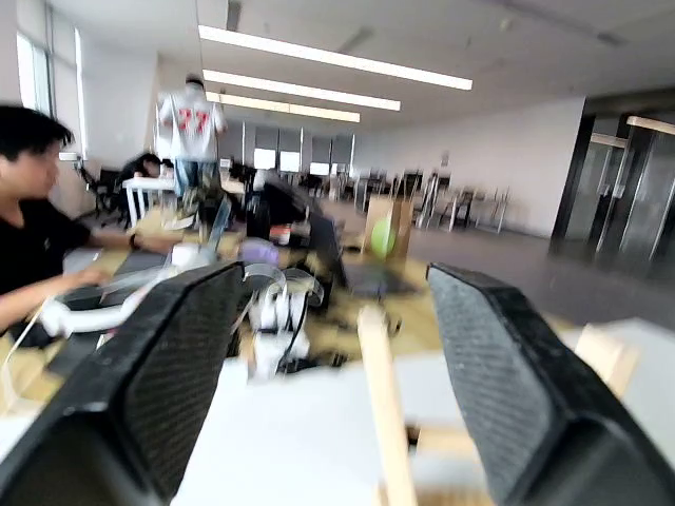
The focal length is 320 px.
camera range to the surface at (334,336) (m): 0.737
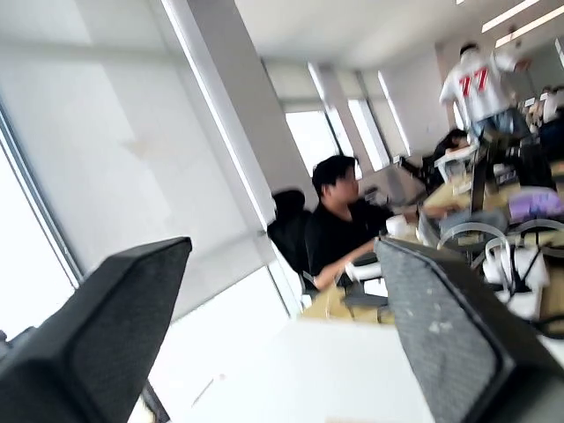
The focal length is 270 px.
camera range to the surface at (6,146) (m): 1.177
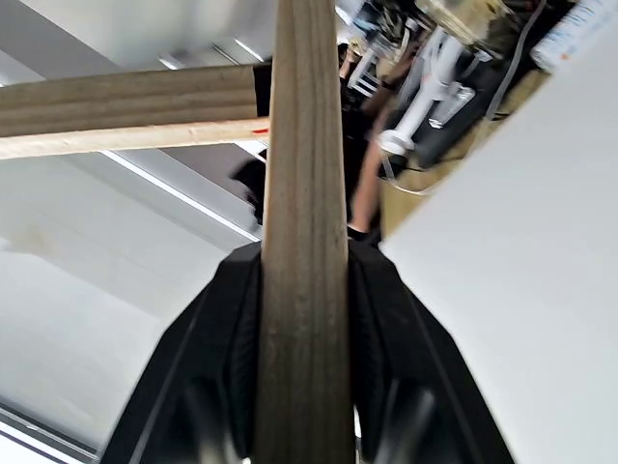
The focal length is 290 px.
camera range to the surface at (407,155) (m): 0.633
